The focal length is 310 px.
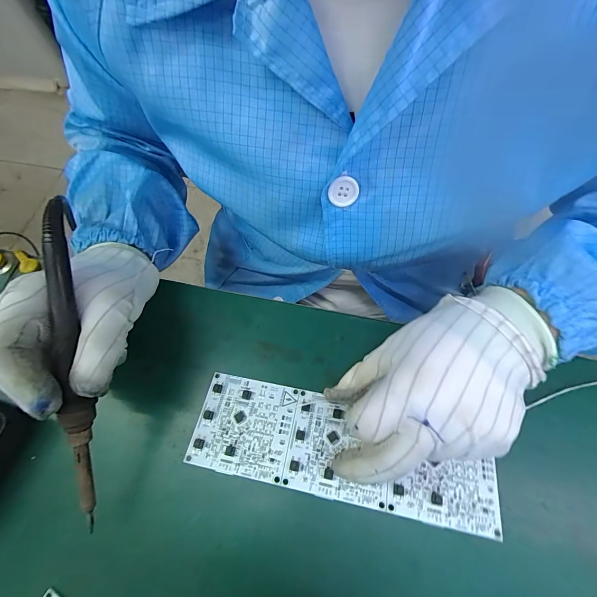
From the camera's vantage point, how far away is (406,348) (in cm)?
19.7

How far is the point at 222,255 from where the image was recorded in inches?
16.93

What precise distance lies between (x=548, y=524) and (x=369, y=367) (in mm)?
148

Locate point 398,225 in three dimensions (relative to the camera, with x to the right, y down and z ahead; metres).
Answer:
(0.067, -0.049, 0.210)

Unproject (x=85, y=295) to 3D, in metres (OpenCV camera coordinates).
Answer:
(-0.136, -0.002, 0.199)

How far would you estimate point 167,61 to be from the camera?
18.7 cm

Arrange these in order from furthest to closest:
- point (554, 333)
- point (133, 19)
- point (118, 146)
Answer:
point (118, 146)
point (554, 333)
point (133, 19)

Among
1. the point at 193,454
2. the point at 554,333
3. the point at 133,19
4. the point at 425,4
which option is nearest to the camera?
the point at 425,4

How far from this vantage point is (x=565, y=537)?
19.9 cm

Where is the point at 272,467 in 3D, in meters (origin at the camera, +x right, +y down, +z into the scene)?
(-0.018, 0.118, 0.219)

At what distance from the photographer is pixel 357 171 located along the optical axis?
198 mm

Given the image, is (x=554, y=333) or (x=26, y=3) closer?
(x=554, y=333)

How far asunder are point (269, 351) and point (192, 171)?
15.5 cm

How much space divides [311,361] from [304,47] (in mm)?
205

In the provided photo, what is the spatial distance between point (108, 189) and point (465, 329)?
11.67 inches

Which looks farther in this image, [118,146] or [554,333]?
[118,146]

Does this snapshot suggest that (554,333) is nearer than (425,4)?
No

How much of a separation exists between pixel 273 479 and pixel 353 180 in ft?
0.681

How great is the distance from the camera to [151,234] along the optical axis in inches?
11.28

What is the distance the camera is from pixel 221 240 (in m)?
0.432

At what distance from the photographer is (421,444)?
0.562ft

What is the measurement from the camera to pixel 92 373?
0.184 metres

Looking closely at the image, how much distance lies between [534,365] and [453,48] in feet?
0.578
